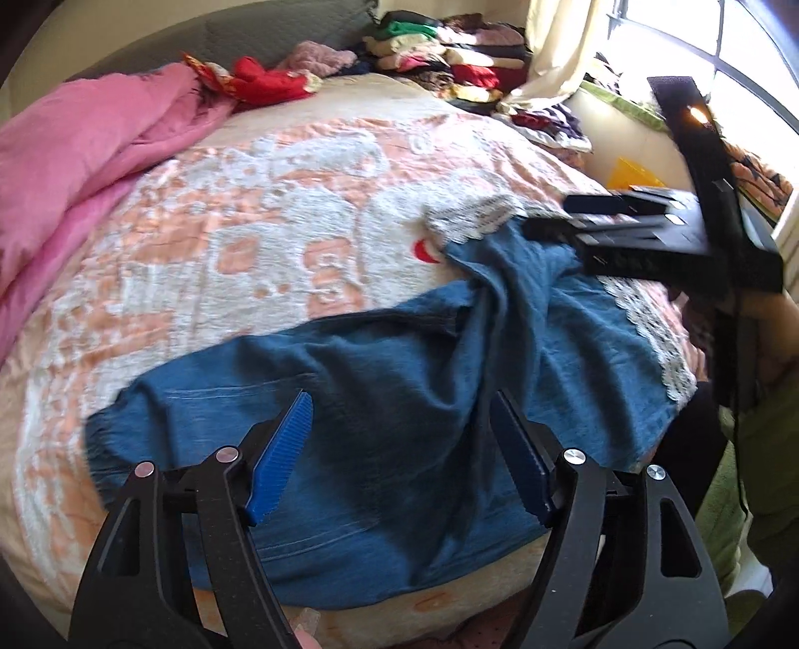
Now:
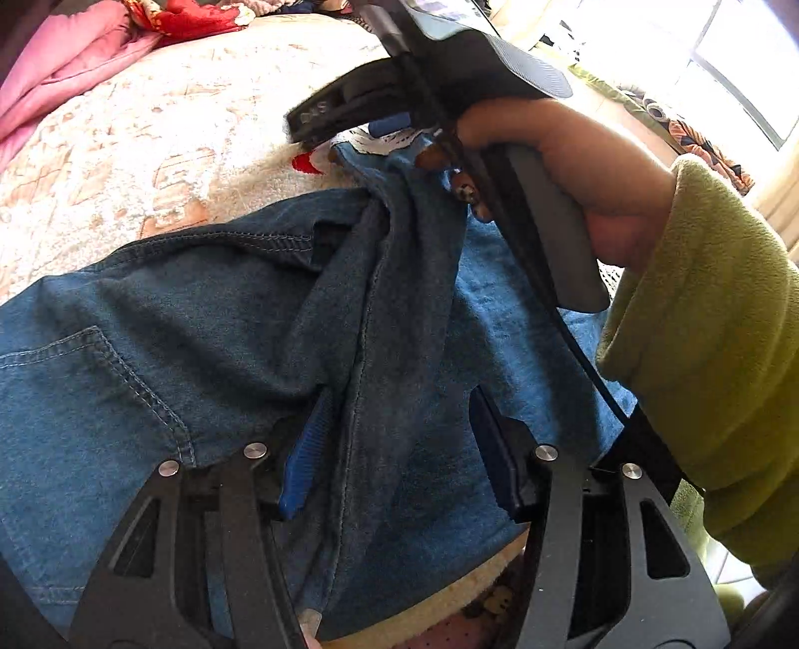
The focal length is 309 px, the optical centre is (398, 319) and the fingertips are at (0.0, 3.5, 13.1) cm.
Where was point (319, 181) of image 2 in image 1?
[439, 270]
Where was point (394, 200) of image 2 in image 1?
[498, 286]
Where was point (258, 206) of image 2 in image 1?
[403, 292]
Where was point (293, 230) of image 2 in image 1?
[443, 313]
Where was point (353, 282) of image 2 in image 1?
[477, 345]
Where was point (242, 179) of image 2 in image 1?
[380, 268]
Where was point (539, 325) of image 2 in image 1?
[591, 367]
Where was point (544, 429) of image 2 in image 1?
[594, 438]
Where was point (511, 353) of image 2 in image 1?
[572, 386]
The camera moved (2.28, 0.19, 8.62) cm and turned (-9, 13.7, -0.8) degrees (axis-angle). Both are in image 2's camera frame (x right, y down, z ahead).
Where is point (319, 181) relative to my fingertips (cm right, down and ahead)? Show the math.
Match in image 1: (439, 270)
Lens distortion: too large to triangulate
Estimated depth ~ 18.2 cm
Right of the camera ~ -5.1 cm
Down from the camera ~ -9.0 cm
From the fingertips = (right, down, depth) - fingertips = (-5.1, -9.0, 18.2) - (0.0, 3.5, 13.1) = (-5.1, -12.5, 5.1) cm
Between the fingers? no
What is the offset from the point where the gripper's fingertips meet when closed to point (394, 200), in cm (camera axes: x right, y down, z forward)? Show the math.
Match in image 1: (498, 286)
Lens distortion: too large to triangulate
Estimated depth ~ 13.9 cm
Right of the camera ~ -0.2 cm
Down from the camera ~ -5.6 cm
From the fingertips = (right, down, depth) - fingertips = (-0.2, -5.6, 13.9) - (0.0, 3.5, 13.1) = (-0.2, -9.1, 0.8) cm
Between the fingers? no
